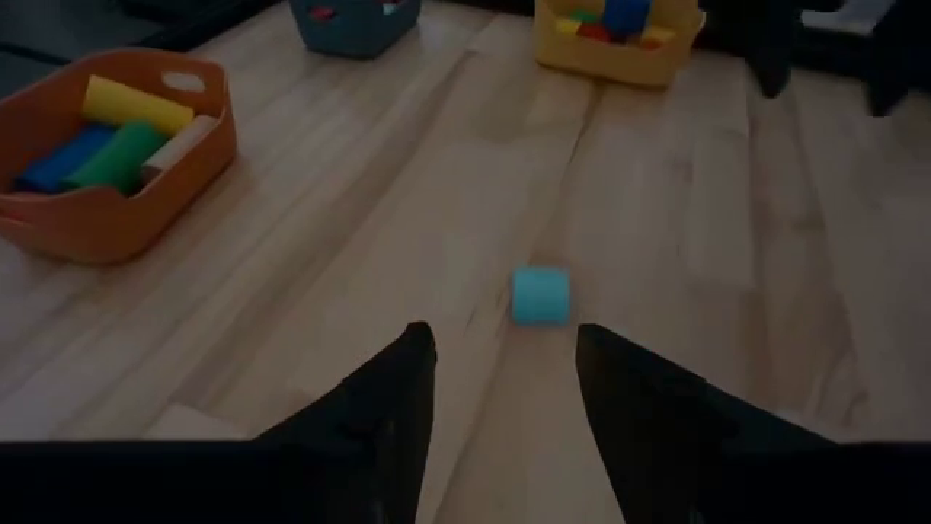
Which way along the image's horizontal axis does the blue block at pixel (x=541, y=283) need to go to meet the yellow cylinder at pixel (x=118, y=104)? Select left or right.
A. right
B. left
=> B
The orange bin at pixel (x=89, y=226): which way does the blue block at pixel (x=541, y=283) have to move to get there, right or left?
A. right
B. left
=> B
Estimate the width of the blue block at pixel (x=541, y=283): is it below 70 millimetres?
A. No
B. Yes
=> B
